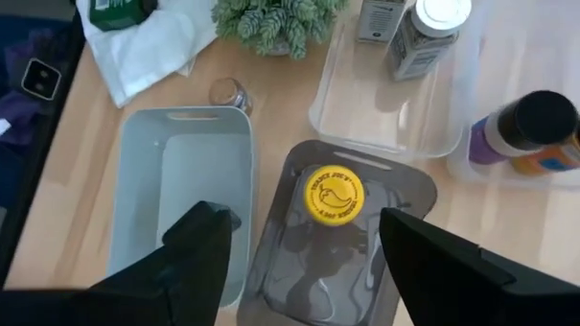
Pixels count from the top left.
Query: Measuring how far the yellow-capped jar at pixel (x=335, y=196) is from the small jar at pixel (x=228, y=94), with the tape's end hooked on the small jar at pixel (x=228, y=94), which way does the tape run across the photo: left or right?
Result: right
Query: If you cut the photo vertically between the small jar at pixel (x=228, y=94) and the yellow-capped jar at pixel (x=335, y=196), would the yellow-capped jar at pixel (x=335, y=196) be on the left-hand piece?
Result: no
